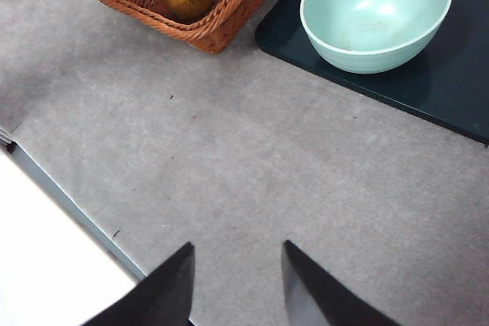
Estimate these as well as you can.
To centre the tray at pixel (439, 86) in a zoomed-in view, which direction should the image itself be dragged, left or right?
Left
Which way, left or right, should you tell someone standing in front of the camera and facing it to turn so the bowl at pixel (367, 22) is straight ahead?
Left
